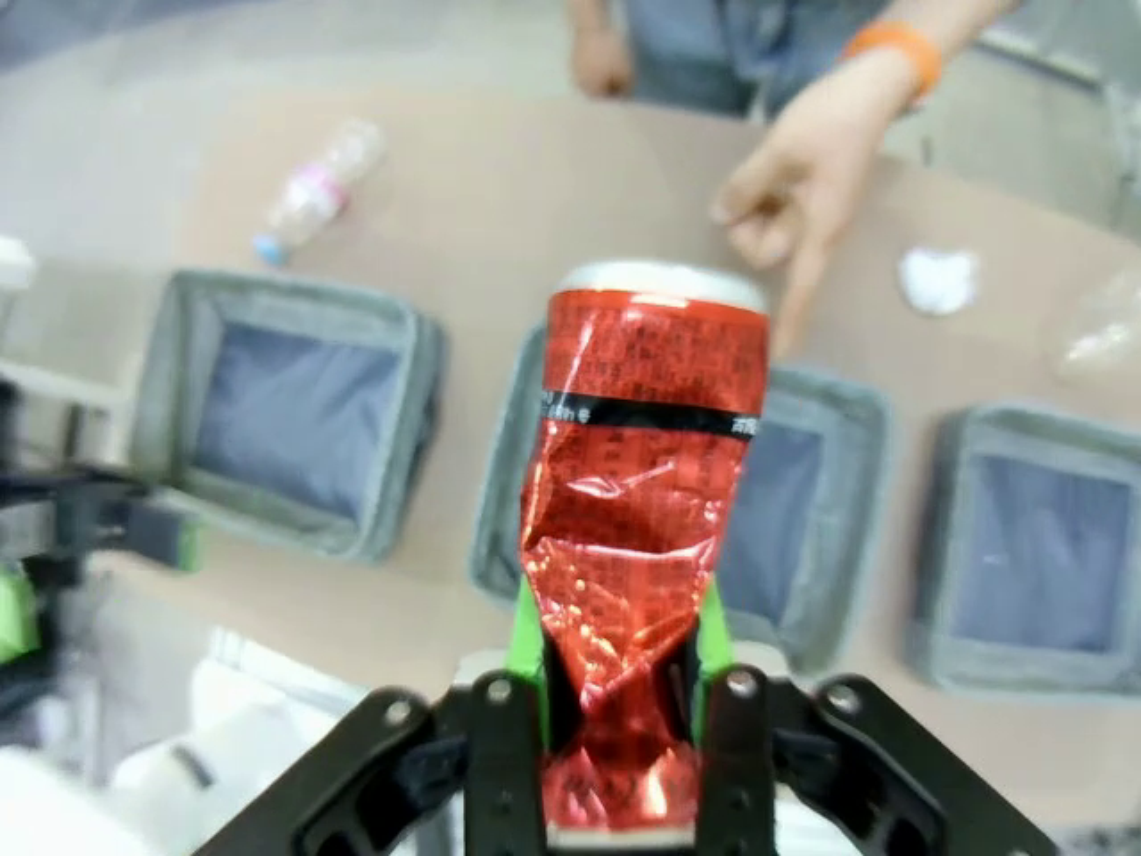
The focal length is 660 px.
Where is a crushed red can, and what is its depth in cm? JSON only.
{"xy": [655, 370], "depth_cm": 12.9}
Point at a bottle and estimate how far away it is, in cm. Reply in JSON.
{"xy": [314, 195], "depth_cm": 57.8}
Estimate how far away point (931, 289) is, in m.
0.491
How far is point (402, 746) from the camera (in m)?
0.104
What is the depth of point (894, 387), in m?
0.513
